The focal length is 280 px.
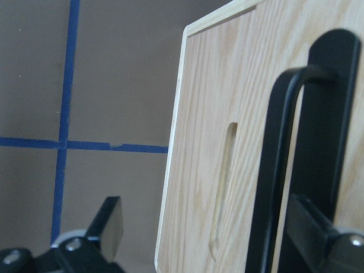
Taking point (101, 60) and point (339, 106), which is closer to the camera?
point (339, 106)

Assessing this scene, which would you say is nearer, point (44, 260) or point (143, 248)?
point (44, 260)

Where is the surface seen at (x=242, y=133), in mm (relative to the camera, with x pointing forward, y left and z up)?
(218, -48, 2)

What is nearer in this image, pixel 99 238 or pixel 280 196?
pixel 99 238

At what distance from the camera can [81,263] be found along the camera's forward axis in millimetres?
89

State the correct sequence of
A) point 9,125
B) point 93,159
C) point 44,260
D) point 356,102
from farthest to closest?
point 93,159
point 9,125
point 356,102
point 44,260

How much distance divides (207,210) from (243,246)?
0.211 feet

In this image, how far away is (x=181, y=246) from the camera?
1.036 ft

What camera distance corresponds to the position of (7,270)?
0.087 meters

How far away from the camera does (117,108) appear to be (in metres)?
0.344

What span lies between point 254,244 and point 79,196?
26.0 centimetres

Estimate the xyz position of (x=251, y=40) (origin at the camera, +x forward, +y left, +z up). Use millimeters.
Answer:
(217, -55, 75)

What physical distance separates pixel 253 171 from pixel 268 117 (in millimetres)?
71

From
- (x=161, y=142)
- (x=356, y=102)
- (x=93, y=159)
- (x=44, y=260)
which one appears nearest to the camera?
(x=44, y=260)

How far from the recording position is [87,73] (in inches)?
12.79

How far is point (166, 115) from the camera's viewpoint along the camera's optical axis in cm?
36.9

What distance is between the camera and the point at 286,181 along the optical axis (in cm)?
16.0

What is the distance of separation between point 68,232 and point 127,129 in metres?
0.147

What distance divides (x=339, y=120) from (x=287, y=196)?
52 mm

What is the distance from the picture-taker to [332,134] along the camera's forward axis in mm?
137

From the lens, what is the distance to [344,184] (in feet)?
0.437

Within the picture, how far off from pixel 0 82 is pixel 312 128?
30.6 cm

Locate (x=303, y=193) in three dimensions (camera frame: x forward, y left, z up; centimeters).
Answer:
(14.9, -6.6, -3.1)
